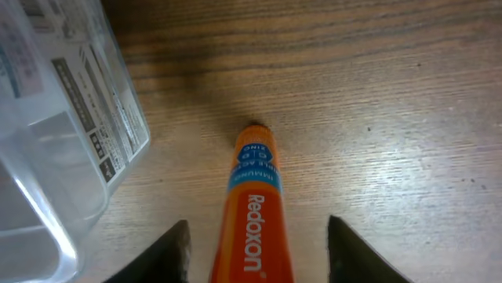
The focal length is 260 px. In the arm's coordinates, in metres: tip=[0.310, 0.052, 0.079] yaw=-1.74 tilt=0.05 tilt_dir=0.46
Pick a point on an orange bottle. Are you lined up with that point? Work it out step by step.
Orange bottle: at (253, 259)
Going straight down, the gripper lands at: (248, 234)
Gap right in the picture ≈ 0.002 m
Gap up in the picture ≈ 0.004 m
Picture right, in the arm's axes = (cos(yaw), sin(yaw)) = (cos(-1.74), sin(-1.74)) = (-0.168, -0.986)
Picture up, in the arm's axes = (-sin(yaw), cos(yaw)) = (0.986, -0.168)
Move = gap right · picture right + gap up · picture up = 0.002 · (-0.168, -0.986) + 0.004 · (0.986, -0.168) = (0.004, -0.003) m
New position = tip + move = (0.310, 0.052) + (0.004, -0.003) = (0.314, 0.049) m
Distance to move = √(0.004² + (-0.003)²) = 0.005 m
Lined up (within 0.02 m)? 0.005 < 0.02, so yes
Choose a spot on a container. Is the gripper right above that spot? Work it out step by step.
Container: at (75, 134)
Going straight down, the gripper lands at: (248, 234)
Gap right in the picture ≈ -0.069 m
Gap up in the picture ≈ 0.032 m
Picture right, in the arm's axes = (cos(yaw), sin(yaw)) = (cos(-1.74), sin(-1.74)) = (-0.168, -0.986)
Picture up, in the arm's axes = (-sin(yaw), cos(yaw)) = (0.986, -0.168)
Move = gap right · picture right + gap up · picture up = -0.069 · (-0.168, -0.986) + 0.032 · (0.986, -0.168) = (0.043, 0.063) m
New position = tip + move = (0.310, 0.052) + (0.043, 0.063) = (0.353, 0.115) m
Distance to move = √(0.043² + 0.063²) = 0.076 m
Lined up (within 0.02 m)? 0.076 ≥ 0.02, so no
